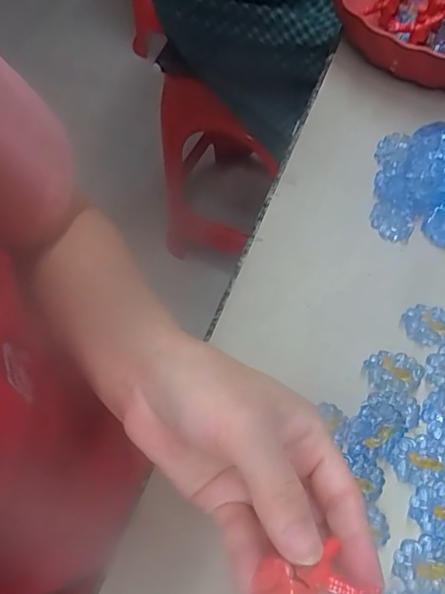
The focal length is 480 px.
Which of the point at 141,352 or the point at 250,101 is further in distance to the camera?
the point at 250,101

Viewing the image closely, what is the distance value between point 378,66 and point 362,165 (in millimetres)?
111

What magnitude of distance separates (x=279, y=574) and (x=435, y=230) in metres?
0.288

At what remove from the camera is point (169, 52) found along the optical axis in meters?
0.824

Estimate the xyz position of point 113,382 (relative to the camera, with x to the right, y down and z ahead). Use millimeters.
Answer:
(-50, 41, 226)

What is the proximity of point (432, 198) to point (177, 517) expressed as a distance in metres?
0.295

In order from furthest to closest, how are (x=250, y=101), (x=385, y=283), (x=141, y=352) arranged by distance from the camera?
1. (x=250, y=101)
2. (x=385, y=283)
3. (x=141, y=352)

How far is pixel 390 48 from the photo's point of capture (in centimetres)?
41.8

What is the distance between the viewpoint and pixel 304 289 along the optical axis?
35.3cm

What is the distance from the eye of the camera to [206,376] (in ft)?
0.641

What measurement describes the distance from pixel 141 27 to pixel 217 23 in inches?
42.20

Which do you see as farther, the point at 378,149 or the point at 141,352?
the point at 378,149

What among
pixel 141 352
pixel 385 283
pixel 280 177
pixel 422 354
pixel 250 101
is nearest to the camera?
pixel 141 352

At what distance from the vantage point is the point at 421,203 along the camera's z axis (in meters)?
0.369

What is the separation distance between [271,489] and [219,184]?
128.7 cm

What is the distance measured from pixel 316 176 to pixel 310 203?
2.7 cm

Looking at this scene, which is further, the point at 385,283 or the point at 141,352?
the point at 385,283

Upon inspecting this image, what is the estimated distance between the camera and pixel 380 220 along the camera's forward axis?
0.375 m

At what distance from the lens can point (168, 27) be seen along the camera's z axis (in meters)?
0.776

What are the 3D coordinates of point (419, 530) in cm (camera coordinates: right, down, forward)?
(11.7, 13.8, 25.7)

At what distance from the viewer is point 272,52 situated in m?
0.721

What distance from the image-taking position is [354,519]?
182mm

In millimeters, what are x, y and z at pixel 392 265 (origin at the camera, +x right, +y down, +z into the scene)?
(129, -22, 355)
